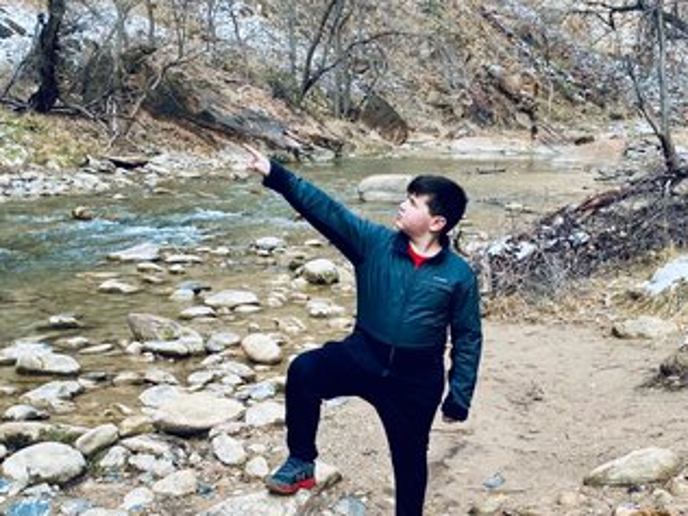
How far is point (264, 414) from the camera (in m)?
4.967
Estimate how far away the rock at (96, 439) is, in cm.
459.6
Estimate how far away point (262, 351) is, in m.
6.225
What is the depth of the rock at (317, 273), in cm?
860.2
